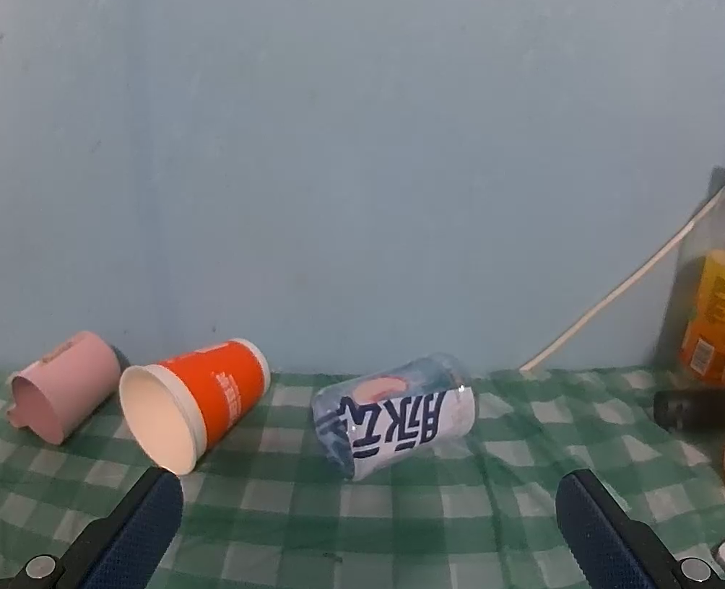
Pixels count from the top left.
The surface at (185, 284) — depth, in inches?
15.7in.

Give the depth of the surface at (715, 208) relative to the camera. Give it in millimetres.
348mm.

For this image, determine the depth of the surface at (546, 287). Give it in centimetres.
39.5cm.

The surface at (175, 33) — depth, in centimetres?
30.4cm.

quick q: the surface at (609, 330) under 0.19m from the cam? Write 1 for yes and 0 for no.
0

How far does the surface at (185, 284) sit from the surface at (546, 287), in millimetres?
339mm.

